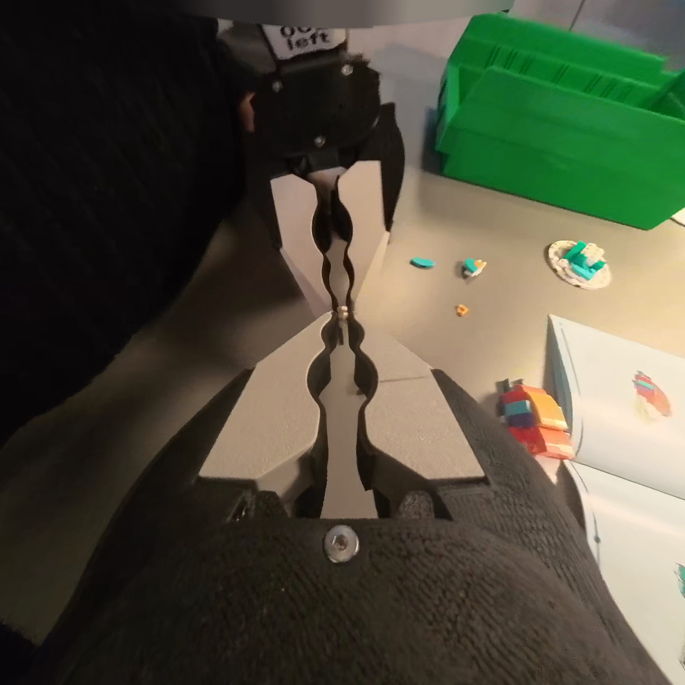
> Tell me how far into the scene the open instruction booklet at (618, 388) sits, measured from the camera. Roughly is fine.
Approximately 22 cm.
> Looking from the camera, how much further away is pixel (552, 190) than pixel (41, 423)? Roughly is fine.
It's 17 cm farther away.
> Tell me how far into the scene pixel (304, 271) sits, measured from the camera. Roughly is fine.
Close to 16 cm.
> Find the difference in distance from the camera, pixel (509, 382) versus pixel (106, 286). Roughly is fine.
Approximately 5 cm.
> Can you tell me whether pixel (513, 485) or pixel (65, 387) is closer to the camera?
Pixel (513, 485), it seems.
> What is the Euclidean distance between the open instruction booklet at (618, 388) and pixel (65, 387)? Roughly is fine.
The distance is about 36 cm.
